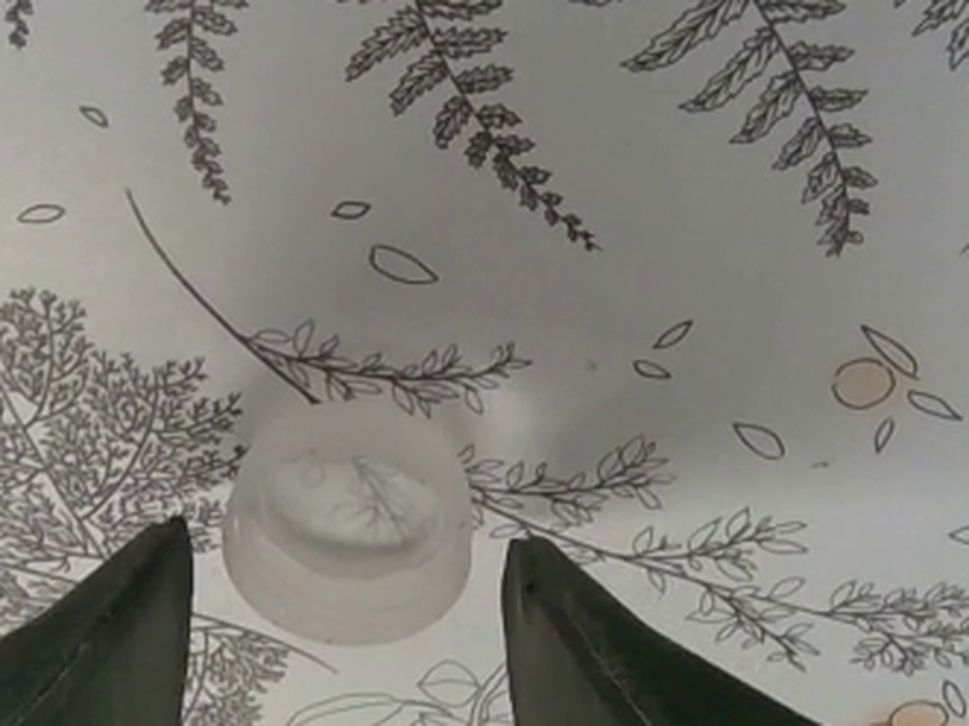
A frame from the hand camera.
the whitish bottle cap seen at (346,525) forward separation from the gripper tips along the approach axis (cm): 1
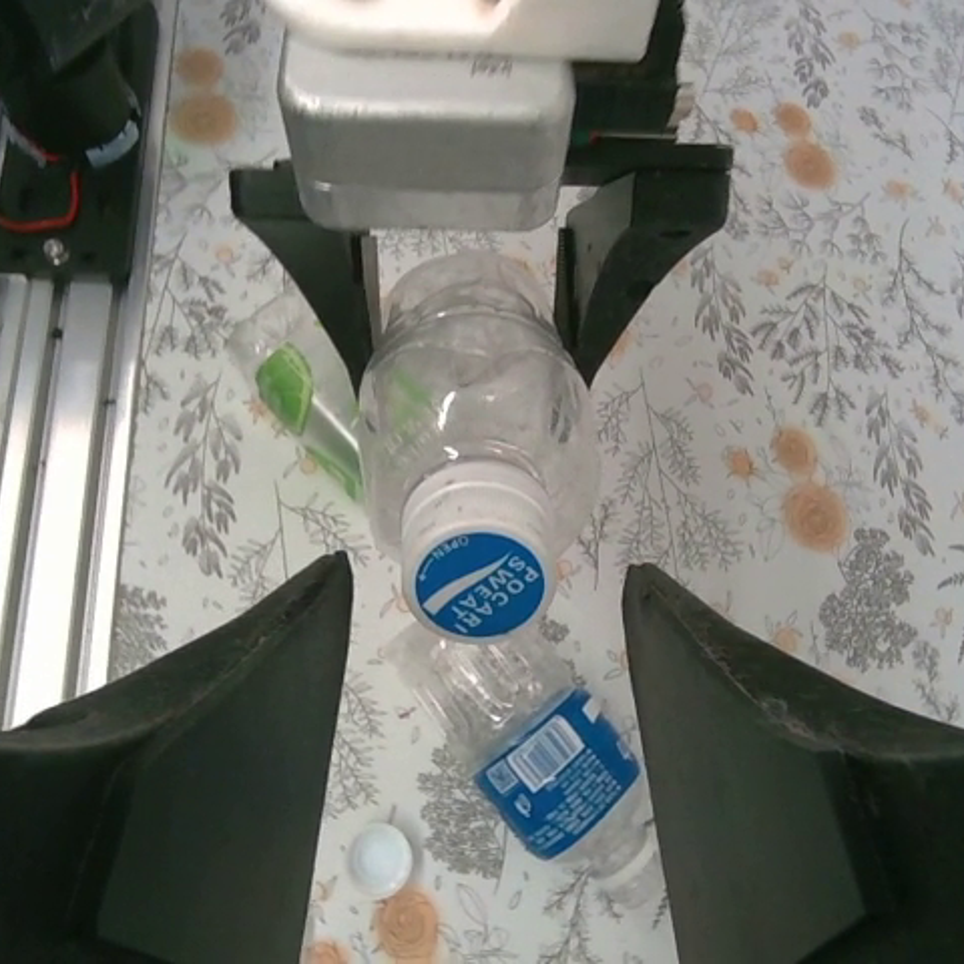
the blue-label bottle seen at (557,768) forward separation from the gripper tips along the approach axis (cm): 4
